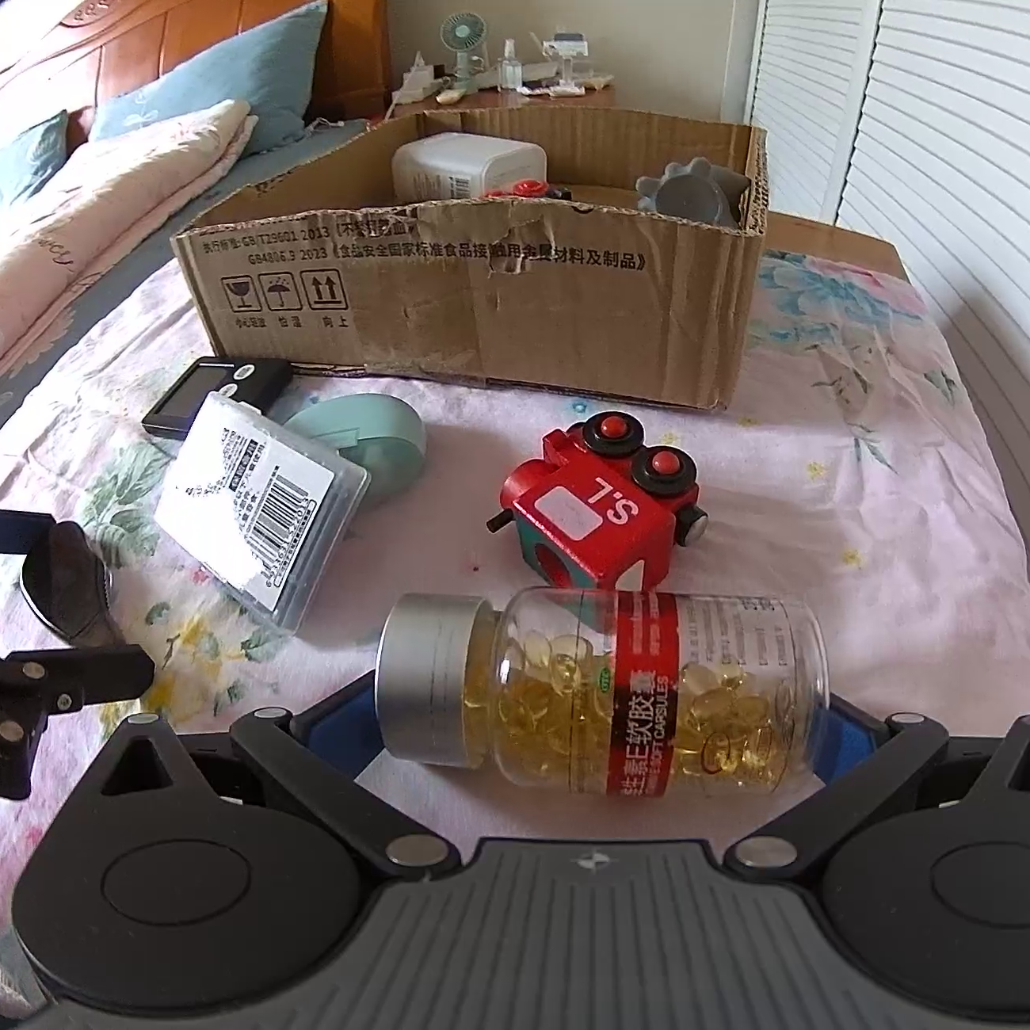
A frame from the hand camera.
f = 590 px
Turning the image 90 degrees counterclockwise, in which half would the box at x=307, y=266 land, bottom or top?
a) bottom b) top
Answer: a
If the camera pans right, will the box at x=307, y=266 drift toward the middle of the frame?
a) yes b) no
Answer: b
